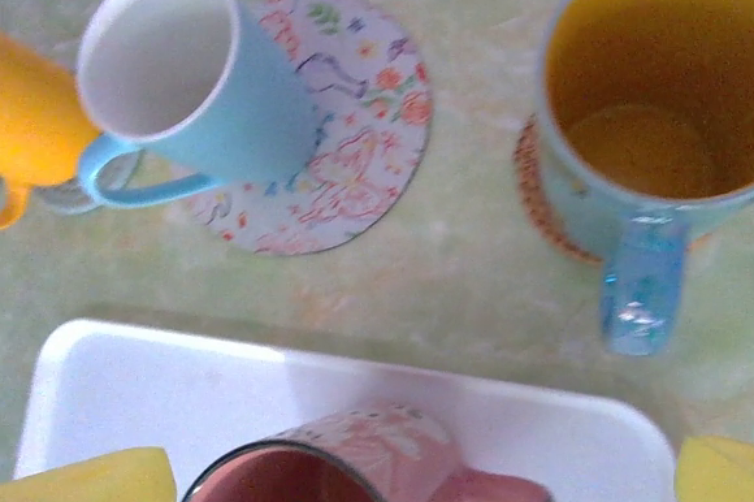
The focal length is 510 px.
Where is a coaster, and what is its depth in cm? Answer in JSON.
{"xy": [360, 65], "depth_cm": 30.9}
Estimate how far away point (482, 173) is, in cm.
28.2
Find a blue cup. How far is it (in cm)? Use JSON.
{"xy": [684, 64], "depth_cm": 19.4}
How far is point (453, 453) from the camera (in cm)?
24.9
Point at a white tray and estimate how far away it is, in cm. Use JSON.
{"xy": [115, 386], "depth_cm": 32.2}
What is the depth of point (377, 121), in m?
0.30
